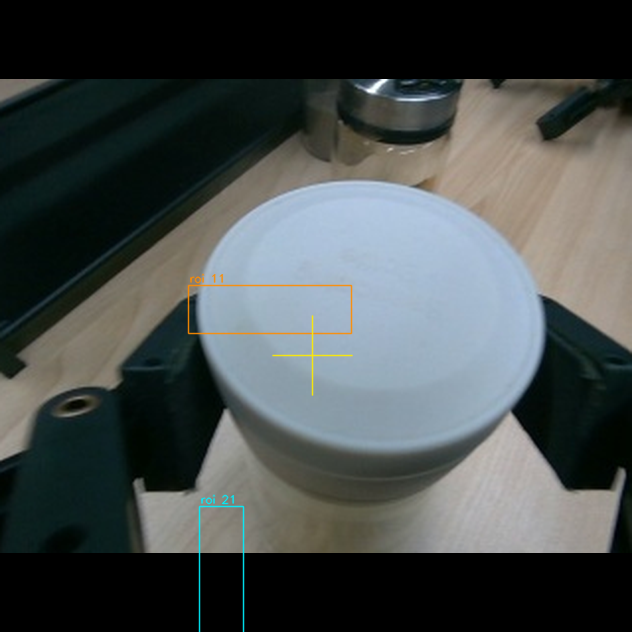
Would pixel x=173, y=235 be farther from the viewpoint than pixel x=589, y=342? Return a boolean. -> true
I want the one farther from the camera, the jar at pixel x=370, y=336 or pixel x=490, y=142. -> pixel x=490, y=142
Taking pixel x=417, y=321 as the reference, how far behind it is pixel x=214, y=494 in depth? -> 12.0cm
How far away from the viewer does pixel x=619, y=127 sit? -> 36.9cm
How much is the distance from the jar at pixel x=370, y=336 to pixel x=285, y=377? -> 1.7cm
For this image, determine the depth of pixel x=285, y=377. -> 7.4cm
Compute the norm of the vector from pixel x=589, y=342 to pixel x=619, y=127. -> 40.2cm
